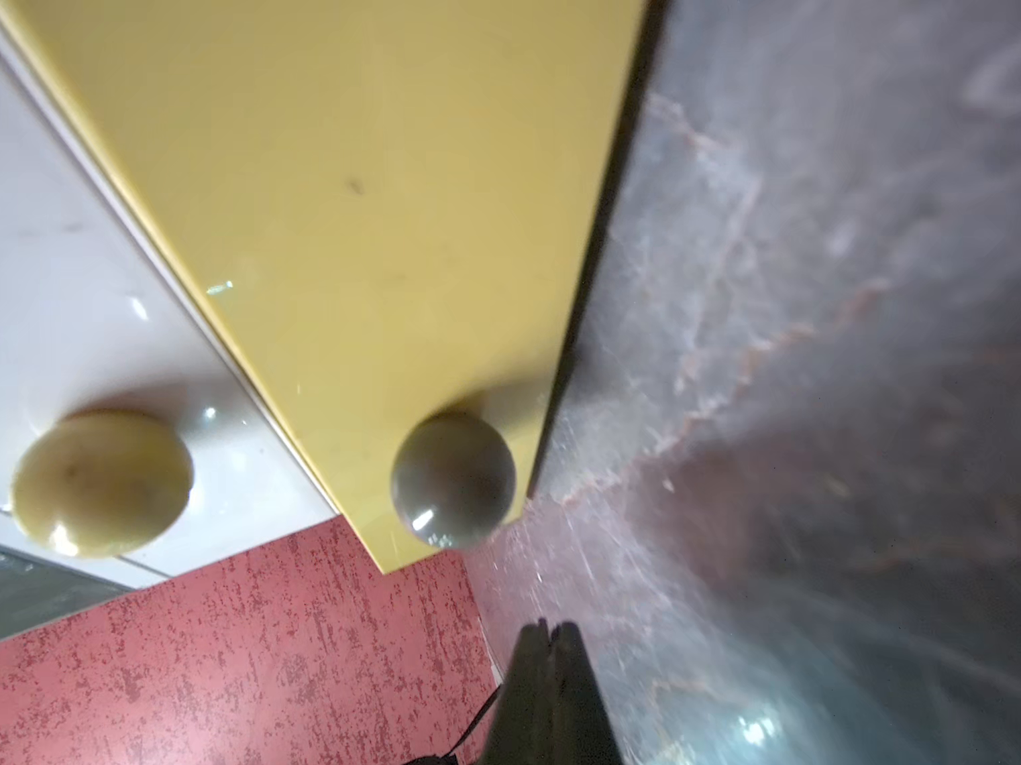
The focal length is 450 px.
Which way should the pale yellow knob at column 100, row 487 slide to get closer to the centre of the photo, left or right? right
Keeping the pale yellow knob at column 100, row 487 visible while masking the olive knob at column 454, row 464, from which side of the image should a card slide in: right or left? right
